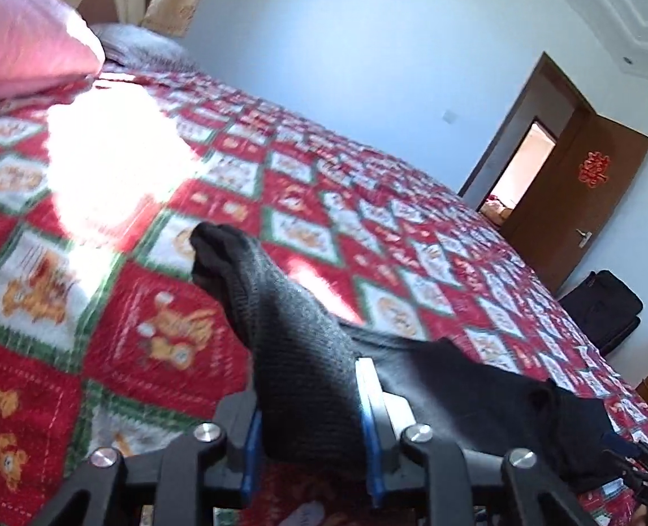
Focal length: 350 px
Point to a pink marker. The camera can't see the pink marker from here.
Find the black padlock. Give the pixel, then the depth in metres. I can't find the black padlock in this picture.
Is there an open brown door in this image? yes
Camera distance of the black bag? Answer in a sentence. I'd say 1.88 m.
